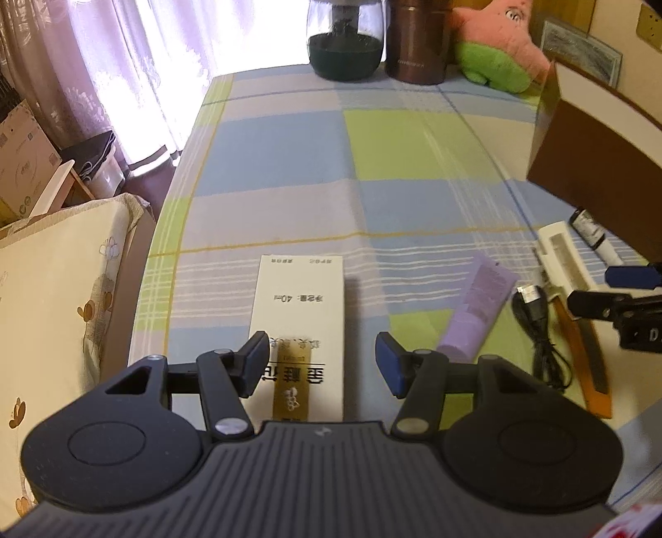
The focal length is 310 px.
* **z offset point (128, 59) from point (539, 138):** 28.1 inches
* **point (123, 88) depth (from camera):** 43.6 inches
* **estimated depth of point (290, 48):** 44.9 inches
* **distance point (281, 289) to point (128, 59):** 60.0 inches
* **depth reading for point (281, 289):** 7.9 inches
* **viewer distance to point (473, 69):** 16.4 inches
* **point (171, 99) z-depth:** 48.5 inches
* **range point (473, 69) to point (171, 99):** 54.1 inches
